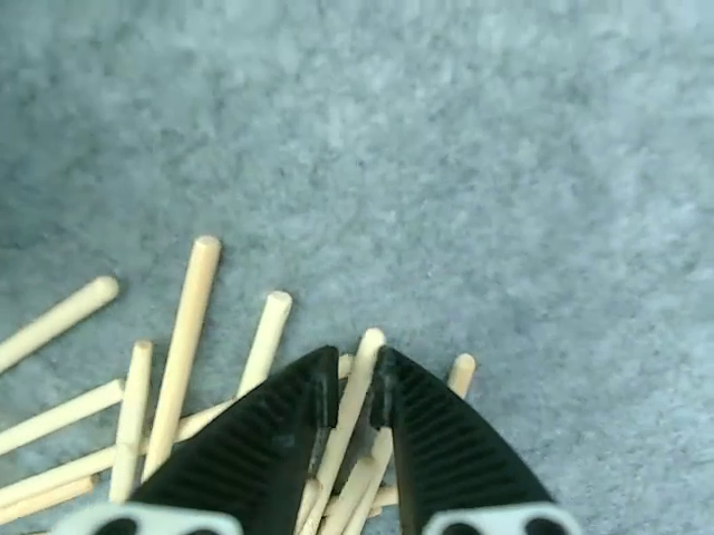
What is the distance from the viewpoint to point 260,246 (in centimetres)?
11.2

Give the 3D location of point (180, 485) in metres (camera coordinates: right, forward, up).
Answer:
(-0.031, 0.082, -0.035)

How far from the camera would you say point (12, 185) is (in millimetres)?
102

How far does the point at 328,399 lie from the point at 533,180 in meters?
0.065

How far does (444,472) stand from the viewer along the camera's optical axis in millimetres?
87

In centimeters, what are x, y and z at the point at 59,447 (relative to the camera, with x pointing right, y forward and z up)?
(-8.8, 14.3, -5.1)

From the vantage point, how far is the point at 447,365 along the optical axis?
13.3 cm

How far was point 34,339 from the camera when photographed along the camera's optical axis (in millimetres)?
118

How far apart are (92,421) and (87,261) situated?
0.172 feet

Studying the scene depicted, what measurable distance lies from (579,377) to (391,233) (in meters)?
0.070

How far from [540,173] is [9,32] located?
4.06 inches

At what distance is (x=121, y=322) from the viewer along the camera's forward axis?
0.121 meters

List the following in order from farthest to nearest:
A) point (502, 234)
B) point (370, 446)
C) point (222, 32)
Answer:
point (370, 446) → point (502, 234) → point (222, 32)

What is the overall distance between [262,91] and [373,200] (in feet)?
0.100

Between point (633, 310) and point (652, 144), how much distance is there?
0.043 m

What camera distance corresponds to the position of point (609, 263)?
0.118m

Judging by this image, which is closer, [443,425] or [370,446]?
[443,425]

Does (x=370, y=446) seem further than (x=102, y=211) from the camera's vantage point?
Yes

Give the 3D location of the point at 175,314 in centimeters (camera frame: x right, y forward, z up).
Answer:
(-4.6, 12.0, -1.1)

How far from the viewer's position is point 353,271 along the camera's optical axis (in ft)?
0.381

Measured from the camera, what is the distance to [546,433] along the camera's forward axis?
149 millimetres

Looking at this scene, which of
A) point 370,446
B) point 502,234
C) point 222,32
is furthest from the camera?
point 370,446
